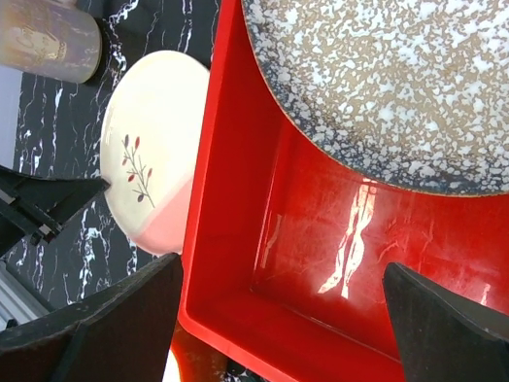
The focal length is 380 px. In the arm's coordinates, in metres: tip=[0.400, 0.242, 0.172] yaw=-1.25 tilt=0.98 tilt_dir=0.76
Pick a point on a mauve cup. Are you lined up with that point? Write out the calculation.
Mauve cup: at (23, 30)
Spot straight below the gripper: (395, 242)
Error right in the image ≈ -0.352 m
Error up in the image ≈ 0.212 m
Image right, in the arm's axes = (cos(yaw), sin(yaw)) = (cos(-1.25), sin(-1.25)) = (0.315, -0.949)
Image up, in the arm's axes = (-sin(yaw), cos(yaw)) = (0.949, 0.315)
Move = error right × image right + error up × image up = -0.352 × (0.315, -0.949) + 0.212 × (0.949, 0.315) = (0.090, 0.401) m
Goal = tip + move = (0.400, 0.242) + (0.090, 0.401) = (0.490, 0.643) m
Distance to move = √(0.090² + 0.401²) = 0.411 m
Lined up (within 0.02 m)? 0.411 ≥ 0.02, so no
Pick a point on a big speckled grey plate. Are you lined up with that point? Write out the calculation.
Big speckled grey plate: at (449, 88)
Spot straight below the gripper: (395, 242)
Error right in the image ≈ 0.042 m
Error up in the image ≈ 0.095 m
Image right, in the arm's axes = (cos(yaw), sin(yaw)) = (cos(-1.25), sin(-1.25)) = (0.315, -0.949)
Image up, in the arm's axes = (-sin(yaw), cos(yaw)) = (0.949, 0.315)
Move = error right × image right + error up × image up = 0.042 × (0.315, -0.949) + 0.095 × (0.949, 0.315) = (0.103, -0.010) m
Goal = tip + move = (0.400, 0.242) + (0.103, -0.010) = (0.503, 0.232) m
Distance to move = √(0.103² + (-0.010)²) = 0.103 m
Lined up (within 0.02 m)? 0.103 ≥ 0.02, so no
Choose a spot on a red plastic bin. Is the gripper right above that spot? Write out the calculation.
Red plastic bin: at (293, 237)
Spot straight below the gripper: (395, 242)
Error right in the image ≈ -0.087 m
Error up in the image ≈ 0.001 m
Image right, in the arm's axes = (cos(yaw), sin(yaw)) = (cos(-1.25), sin(-1.25)) = (0.315, -0.949)
Image up, in the arm's axes = (-sin(yaw), cos(yaw)) = (0.949, 0.315)
Move = error right × image right + error up × image up = -0.087 × (0.315, -0.949) + 0.001 × (0.949, 0.315) = (-0.026, 0.083) m
Goal = tip + move = (0.400, 0.242) + (-0.026, 0.083) = (0.374, 0.325) m
Distance to move = √((-0.026)² + 0.083²) = 0.087 m
Lined up (within 0.02 m)? 0.087 ≥ 0.02, so no
